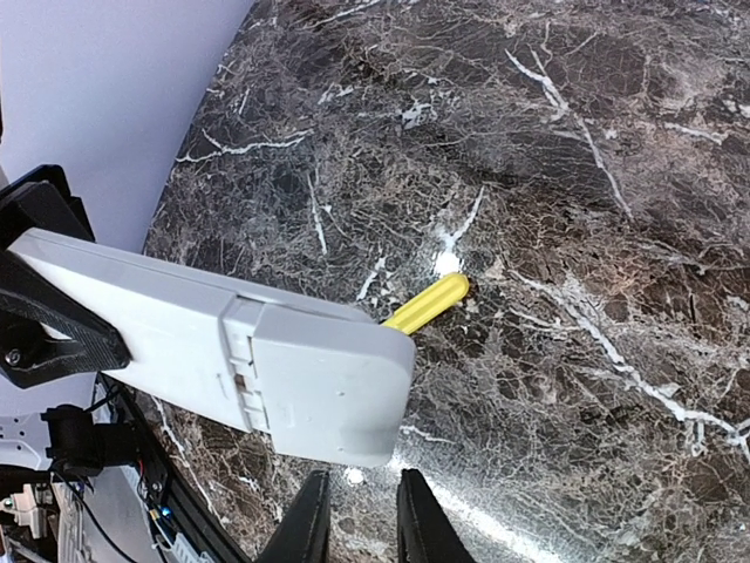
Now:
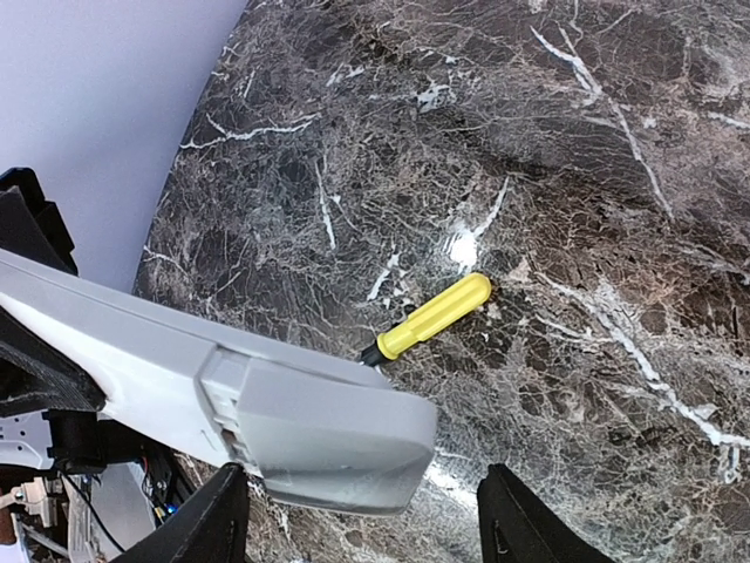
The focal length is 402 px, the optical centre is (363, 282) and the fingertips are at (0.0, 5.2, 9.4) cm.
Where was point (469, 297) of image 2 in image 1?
[449, 293]
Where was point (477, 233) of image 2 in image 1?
[456, 237]
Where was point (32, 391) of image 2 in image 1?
[58, 356]
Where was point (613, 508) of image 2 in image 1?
[588, 483]
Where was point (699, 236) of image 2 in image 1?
[656, 233]
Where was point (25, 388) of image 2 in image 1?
[51, 355]
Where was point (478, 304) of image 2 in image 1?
[457, 299]
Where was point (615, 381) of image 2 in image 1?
[584, 365]
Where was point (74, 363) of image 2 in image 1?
[106, 321]
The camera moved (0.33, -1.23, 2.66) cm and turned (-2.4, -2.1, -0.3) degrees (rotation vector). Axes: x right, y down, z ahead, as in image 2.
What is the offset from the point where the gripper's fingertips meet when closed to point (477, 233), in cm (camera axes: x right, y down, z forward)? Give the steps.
Match in image 1: (456, 237)
Lens distortion: small
Without the rotation = (456, 237) rotated by (2.4, 2.1, 0.3) degrees = (473, 220)
Disparity in y = 220 - 233 = -13 px
Pixels from centre = 220 - 282 = -62 px
Depth = (focal length * move down - pixels from centre * move ahead) / disparity = (402 * (-1.23) - (-62) * 2.66) / (-13) = (-494.46 - (-164.92)) / (-13) = -329.54 / (-13) = 25.3 cm
Right of the camera ~ 7.4 cm
Down from the camera ~ -3.2 cm
From the fingertips = (right, down, depth) - fingertips = (7.4, -3.2, 25.3) - (0.0, 5.2, 9.4) = (7.4, -8.4, 15.9) cm
If I closed now, would that point be between the fingertips? no
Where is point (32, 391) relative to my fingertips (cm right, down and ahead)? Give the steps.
Match in image 1: (58, 356)
Lens distortion: too large to triangulate
Depth ~ 9.5 cm
Right of the camera ~ -10.6 cm
Down from the camera ~ 3.5 cm
From the fingertips = (right, down, depth) - fingertips = (-10.6, 3.5, 9.5) - (0.0, 5.2, 9.4) = (-10.6, -1.7, 0.1) cm
If I closed now, would that point be between the fingertips? no
